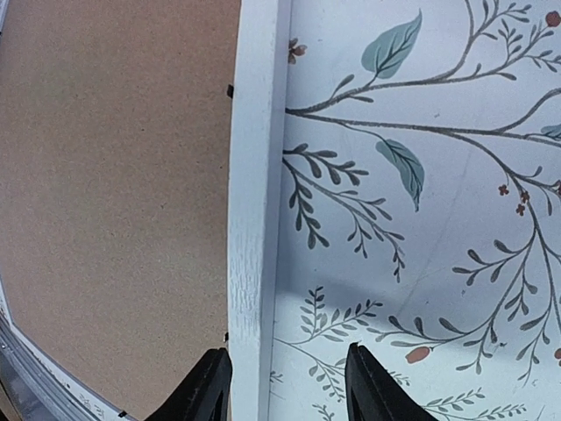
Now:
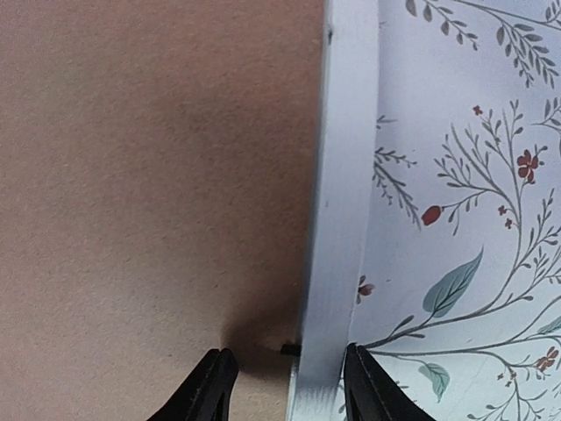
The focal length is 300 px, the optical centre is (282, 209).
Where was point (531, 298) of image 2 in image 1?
[513, 78]
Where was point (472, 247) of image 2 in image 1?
[407, 10]
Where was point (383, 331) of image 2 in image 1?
[323, 93]
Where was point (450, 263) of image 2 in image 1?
[384, 23]
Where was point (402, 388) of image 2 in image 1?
[360, 173]
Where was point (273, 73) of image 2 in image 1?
out of view
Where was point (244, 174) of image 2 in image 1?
out of view
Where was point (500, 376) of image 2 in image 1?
[503, 190]
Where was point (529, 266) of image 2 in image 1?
[493, 37]
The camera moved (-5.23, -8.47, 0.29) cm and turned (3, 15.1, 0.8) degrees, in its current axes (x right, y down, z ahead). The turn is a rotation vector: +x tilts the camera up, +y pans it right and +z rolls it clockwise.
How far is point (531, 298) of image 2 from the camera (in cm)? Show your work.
Match in image 1: (513, 78)
Lens distortion: too large to triangulate
Estimated depth ≈ 9.8 cm
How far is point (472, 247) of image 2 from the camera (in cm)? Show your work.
Match in image 1: (407, 10)
Lens distortion: too large to triangulate
Estimated depth ≈ 9.8 cm
